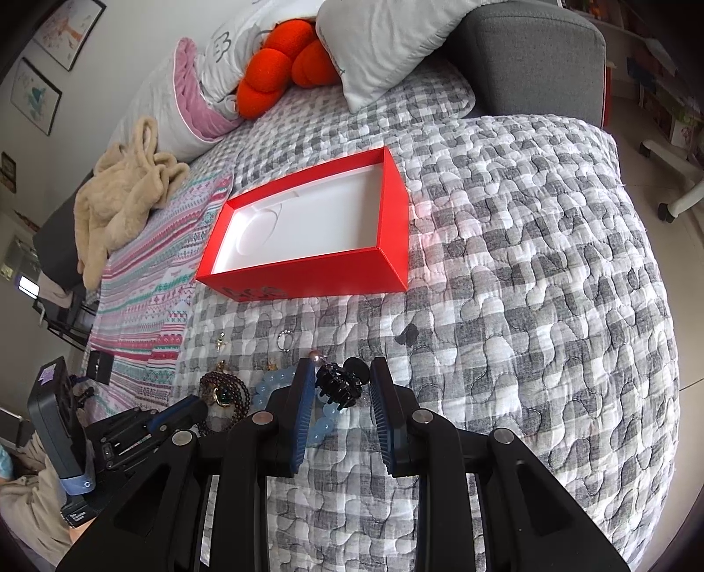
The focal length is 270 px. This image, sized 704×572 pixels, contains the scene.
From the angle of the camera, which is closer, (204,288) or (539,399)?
(539,399)

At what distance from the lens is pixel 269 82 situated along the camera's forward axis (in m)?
0.489

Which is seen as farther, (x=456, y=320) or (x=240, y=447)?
(x=456, y=320)

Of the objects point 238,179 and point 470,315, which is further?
point 238,179

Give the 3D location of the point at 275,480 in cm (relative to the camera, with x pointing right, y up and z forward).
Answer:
(-5.3, -14.0, 16.7)

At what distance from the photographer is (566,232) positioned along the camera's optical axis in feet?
0.472

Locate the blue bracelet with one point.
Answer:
(324, 423)

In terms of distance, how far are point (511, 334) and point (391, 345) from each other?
0.258 ft

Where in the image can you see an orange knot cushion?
[286, 57]

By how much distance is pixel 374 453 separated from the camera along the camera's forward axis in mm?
150

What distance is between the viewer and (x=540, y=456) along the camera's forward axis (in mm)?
102

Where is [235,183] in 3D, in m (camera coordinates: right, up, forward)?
(-0.200, 0.210, 0.439)

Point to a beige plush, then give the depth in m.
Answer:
[123, 189], 0.701 m

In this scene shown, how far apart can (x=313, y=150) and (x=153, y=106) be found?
0.833 m

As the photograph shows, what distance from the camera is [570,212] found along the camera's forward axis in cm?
14.5

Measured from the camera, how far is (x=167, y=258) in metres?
0.545

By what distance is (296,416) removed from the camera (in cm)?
8.1

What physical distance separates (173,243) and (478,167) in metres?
0.655

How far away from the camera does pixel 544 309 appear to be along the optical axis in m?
0.136

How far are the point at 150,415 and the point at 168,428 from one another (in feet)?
0.110
